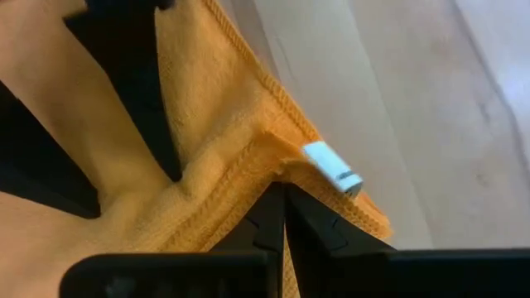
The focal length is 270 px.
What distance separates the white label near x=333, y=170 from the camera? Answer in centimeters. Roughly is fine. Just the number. 11
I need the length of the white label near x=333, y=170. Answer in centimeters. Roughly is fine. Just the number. 3
